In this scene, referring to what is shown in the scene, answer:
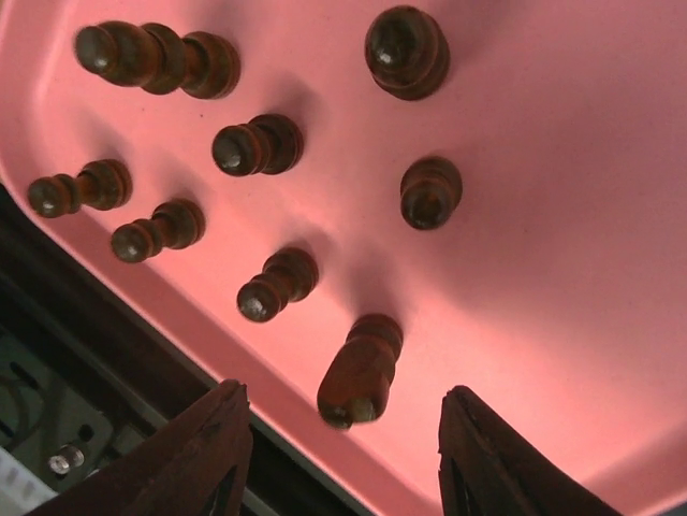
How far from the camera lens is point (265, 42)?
0.109 metres

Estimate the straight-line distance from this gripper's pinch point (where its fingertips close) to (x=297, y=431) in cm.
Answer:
5.0

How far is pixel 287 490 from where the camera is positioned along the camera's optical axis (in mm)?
180

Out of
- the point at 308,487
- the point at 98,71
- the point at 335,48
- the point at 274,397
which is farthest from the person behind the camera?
the point at 308,487

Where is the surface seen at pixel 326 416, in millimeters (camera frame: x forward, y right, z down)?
(96, -4, 36)

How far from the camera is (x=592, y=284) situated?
4.20 inches

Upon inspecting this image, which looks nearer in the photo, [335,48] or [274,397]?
[335,48]

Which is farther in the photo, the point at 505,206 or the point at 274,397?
the point at 274,397

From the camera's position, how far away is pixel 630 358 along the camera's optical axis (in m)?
0.110

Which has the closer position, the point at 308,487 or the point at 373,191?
the point at 373,191

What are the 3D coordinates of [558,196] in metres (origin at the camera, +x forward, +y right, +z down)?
(0.102, 0.052, -0.015)

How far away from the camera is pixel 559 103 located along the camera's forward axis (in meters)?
0.096

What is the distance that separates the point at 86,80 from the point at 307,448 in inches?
5.23

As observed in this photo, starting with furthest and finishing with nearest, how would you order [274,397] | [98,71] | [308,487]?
[308,487] > [274,397] > [98,71]

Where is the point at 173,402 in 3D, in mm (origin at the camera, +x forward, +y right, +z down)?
(177, -72, 61)

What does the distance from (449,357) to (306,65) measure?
90 millimetres

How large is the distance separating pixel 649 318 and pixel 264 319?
0.098m

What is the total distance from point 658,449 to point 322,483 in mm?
129

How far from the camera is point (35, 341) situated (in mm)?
171

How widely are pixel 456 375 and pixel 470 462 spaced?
5.5 centimetres

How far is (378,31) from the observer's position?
0.066 metres

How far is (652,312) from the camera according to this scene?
0.344ft

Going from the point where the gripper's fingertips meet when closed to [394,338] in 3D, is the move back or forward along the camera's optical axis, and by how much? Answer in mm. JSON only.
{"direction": "forward", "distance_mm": 25}

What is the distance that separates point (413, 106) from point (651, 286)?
74mm

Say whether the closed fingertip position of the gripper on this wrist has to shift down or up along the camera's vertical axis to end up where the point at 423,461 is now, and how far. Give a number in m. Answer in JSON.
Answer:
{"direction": "down", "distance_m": 0.034}

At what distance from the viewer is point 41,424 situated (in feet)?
0.591

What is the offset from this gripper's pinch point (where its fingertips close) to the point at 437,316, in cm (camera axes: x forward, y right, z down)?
(2.6, 2.6, -1.7)
